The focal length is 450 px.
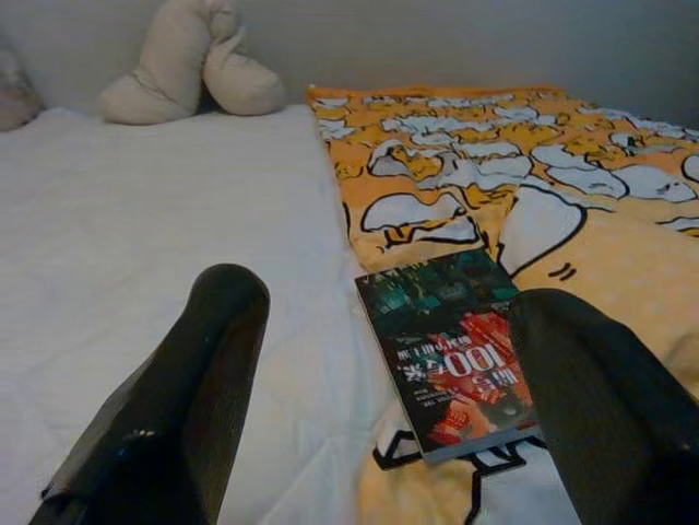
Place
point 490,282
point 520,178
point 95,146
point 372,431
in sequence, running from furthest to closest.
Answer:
1. point 95,146
2. point 520,178
3. point 490,282
4. point 372,431

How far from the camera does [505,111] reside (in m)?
1.094

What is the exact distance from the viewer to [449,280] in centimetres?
42.4

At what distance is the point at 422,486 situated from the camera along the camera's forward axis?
0.937 feet

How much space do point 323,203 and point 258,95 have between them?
613 millimetres

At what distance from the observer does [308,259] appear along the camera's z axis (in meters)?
0.522

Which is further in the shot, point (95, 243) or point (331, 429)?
point (95, 243)

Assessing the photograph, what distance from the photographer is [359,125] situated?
1.014m

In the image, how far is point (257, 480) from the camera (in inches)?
11.80

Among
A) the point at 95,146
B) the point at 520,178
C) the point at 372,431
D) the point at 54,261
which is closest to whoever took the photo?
the point at 372,431

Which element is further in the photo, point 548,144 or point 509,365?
point 548,144

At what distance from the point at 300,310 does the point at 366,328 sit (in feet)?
0.240

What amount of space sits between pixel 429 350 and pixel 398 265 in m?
0.126

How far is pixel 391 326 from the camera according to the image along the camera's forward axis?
38.3 centimetres

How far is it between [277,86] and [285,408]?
1.014m

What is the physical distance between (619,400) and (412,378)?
275 millimetres

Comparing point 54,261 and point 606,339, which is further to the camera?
point 54,261

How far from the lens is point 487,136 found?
90.6 cm

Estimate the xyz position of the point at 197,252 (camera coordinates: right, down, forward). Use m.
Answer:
(-0.190, -0.015, 0.548)

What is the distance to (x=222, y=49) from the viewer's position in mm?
1122

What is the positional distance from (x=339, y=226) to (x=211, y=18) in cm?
81.2

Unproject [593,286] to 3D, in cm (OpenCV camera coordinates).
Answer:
(19.8, 1.7, 36.7)

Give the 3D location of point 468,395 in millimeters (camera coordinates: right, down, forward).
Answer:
(80, 91, 315)
